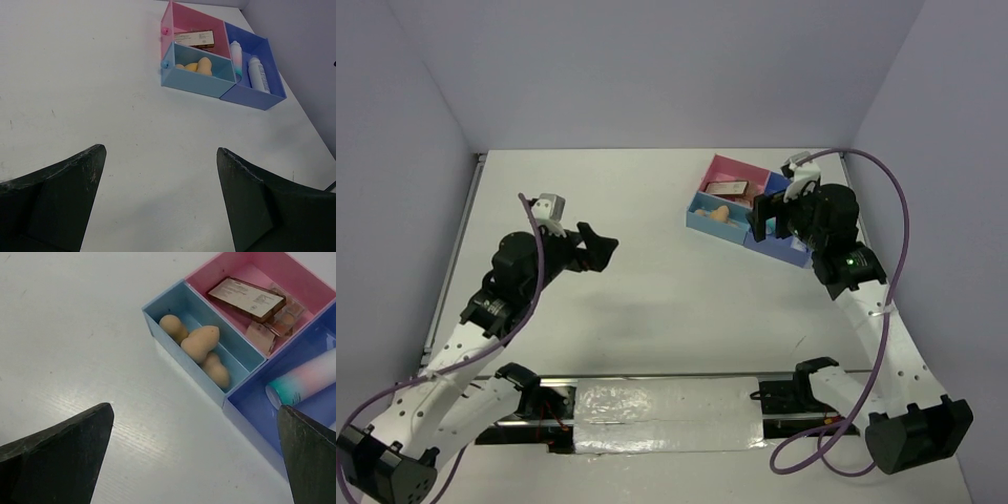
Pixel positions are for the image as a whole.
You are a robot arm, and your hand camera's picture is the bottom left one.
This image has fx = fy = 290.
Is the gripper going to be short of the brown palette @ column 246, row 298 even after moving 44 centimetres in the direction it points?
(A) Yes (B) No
B
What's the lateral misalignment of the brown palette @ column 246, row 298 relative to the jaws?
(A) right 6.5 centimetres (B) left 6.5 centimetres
A
